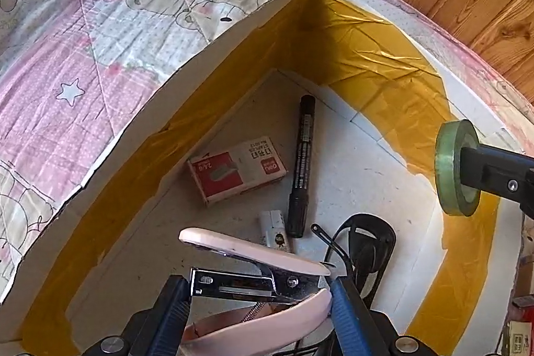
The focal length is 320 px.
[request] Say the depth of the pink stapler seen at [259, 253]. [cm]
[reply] 11.2 cm
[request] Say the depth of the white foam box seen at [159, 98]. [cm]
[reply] 14.0 cm
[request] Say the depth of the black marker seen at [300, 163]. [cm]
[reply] 26.1 cm
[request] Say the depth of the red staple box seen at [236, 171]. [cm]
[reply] 24.3 cm
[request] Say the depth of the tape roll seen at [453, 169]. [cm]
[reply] 12.0 cm
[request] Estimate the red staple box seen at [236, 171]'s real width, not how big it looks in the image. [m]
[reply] 0.038 m
